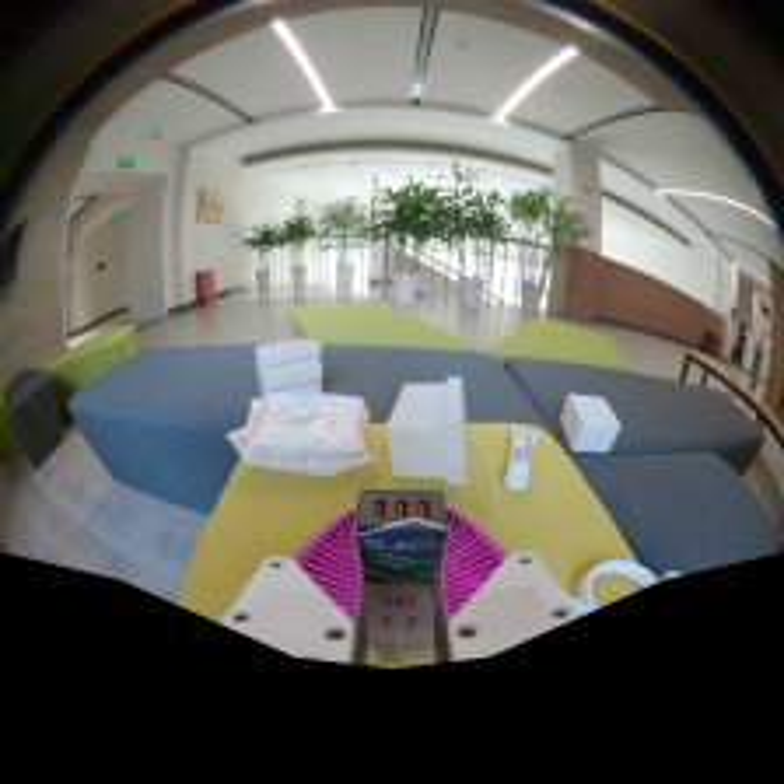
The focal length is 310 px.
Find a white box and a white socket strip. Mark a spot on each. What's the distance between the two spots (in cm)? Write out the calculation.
White box: at (428, 432), depth: about 28.7 cm
White socket strip: at (397, 631), depth: about 12.9 cm
Gap across the image: about 9.9 cm
Depth gap = 28.7 - 12.9 = 15.8 cm
Straight-line distance = sqrt(gap across the image^2 + depth gap^2) = sqrt(9.9^2 + 15.8^2) = 18.6 cm
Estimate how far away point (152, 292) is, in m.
3.380
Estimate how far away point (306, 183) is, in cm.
594.5
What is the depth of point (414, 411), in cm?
31.5
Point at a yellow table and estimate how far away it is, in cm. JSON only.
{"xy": [253, 512], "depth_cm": 25.9}
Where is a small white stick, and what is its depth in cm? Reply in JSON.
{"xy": [519, 456], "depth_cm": 31.3}
